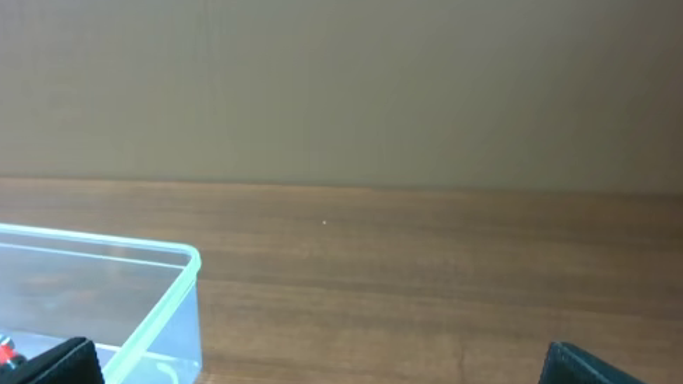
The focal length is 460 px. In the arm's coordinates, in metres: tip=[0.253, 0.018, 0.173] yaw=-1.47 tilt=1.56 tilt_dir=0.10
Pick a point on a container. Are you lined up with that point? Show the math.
Container: pixel (53, 283)
Going straight down, the gripper lands: below the image
Gap right in the image ≈ -0.220 m
Gap up in the image ≈ 0.227 m
Image right, in the arm's axes = (cos(yaw), sin(yaw)) = (cos(-1.47), sin(-1.47)) = (0.101, -0.995)
Image up, in the arm's axes = (-sin(yaw), cos(yaw)) = (0.995, 0.101)
Move = gap right * image right + gap up * image up = -0.220 * (0.101, -0.995) + 0.227 * (0.995, 0.101) = (0.204, 0.242) m
Target = tip + move = (0.253, 0.018) + (0.204, 0.242) = (0.457, 0.260) m
Distance to move = sqrt(0.204^2 + 0.242^2) = 0.317 m
Lined up (within 0.02 m)? 0.317 >= 0.02, so no
